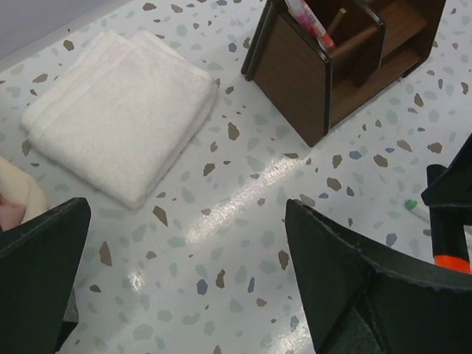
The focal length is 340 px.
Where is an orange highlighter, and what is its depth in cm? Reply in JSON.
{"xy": [300, 10], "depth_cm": 31.0}
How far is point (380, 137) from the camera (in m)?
0.434
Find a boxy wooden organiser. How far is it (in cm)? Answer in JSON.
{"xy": [383, 38], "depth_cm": 34.0}
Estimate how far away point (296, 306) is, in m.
0.361
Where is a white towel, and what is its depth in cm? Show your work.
Position in the image: (115, 120)
Opposite edges: (74, 172), (165, 45)
Size in the image = √((165 − 74)² + (172 − 45)²) = 156 px
True size ≈ 19.6 cm
Depth = focal length × true size / size in the image = 340 × 19.6 / 156 = 42.7 cm
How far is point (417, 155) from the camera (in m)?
0.426
